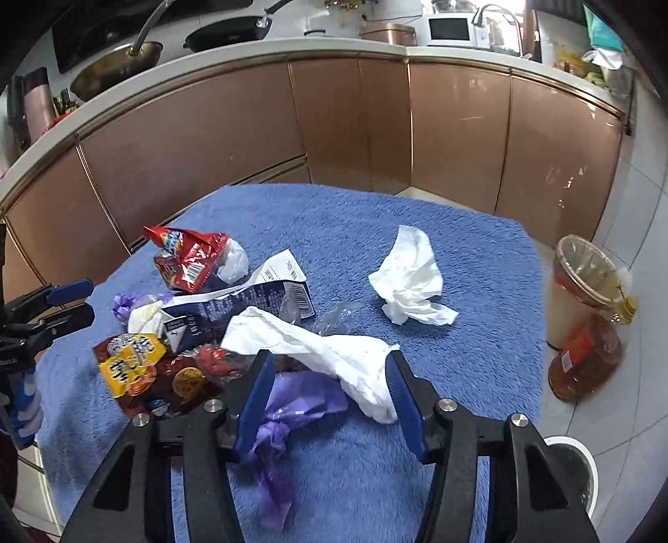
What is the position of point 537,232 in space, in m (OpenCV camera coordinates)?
(0.850, -0.237, 0.780)

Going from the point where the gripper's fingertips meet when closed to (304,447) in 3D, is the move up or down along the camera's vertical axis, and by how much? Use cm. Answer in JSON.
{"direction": "down", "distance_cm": 6.4}

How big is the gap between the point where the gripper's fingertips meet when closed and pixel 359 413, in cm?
5.5

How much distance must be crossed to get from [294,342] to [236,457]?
81mm

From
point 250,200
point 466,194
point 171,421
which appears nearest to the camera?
point 171,421

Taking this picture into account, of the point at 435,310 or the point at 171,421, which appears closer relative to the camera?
the point at 171,421

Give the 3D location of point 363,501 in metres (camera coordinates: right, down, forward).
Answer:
(0.020, 0.125, 0.113)

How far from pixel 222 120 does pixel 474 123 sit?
0.89 m

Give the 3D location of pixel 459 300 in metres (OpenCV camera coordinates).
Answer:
(0.113, 0.008, 0.204)

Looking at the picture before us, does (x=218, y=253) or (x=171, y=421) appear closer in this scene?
(x=171, y=421)

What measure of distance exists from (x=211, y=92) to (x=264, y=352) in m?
0.64

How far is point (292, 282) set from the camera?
20.0 centimetres

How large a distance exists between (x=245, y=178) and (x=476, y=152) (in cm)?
87.3

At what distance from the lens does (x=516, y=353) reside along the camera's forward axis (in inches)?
6.28

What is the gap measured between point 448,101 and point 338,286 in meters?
1.01

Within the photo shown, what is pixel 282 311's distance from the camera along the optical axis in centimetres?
21.2

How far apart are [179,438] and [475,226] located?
1.083ft

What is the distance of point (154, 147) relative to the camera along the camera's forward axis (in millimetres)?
411

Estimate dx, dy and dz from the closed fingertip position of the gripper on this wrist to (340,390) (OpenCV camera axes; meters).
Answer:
(0.006, 0.026, 0.024)

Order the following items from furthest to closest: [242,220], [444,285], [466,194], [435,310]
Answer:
1. [466,194]
2. [242,220]
3. [444,285]
4. [435,310]

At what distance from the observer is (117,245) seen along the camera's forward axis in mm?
451

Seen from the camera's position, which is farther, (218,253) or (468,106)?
(468,106)

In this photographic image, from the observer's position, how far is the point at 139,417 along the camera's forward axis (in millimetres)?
61

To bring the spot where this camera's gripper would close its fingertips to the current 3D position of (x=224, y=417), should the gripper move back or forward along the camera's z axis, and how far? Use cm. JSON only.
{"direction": "back", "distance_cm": 5.9}

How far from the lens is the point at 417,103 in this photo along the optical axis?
840 millimetres

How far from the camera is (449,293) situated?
0.21m

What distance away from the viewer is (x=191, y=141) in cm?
46.7
